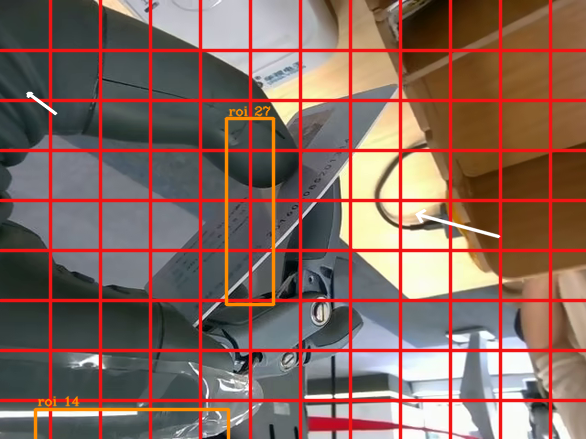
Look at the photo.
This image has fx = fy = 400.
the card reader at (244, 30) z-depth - 20.5 cm
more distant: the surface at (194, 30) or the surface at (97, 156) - the surface at (97, 156)
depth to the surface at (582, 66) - 18.4 cm
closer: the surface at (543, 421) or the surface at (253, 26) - the surface at (253, 26)
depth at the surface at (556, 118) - 20.0 cm
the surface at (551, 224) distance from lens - 19.6 cm
